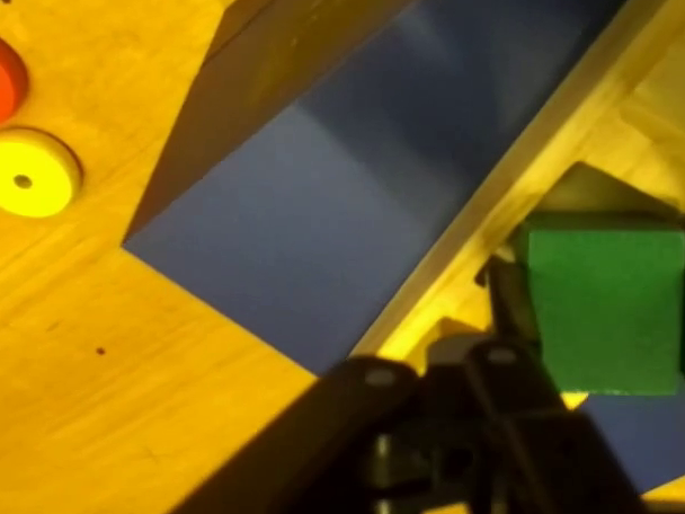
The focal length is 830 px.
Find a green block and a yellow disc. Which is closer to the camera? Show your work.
Green block: at (603, 258), depth ≈ 16.2 cm
Yellow disc: at (27, 168), depth ≈ 31.6 cm
Depths: 16.2 < 31.6
Closer to the camera: green block
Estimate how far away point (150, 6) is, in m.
0.284
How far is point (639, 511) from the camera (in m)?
0.086
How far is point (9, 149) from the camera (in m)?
0.311
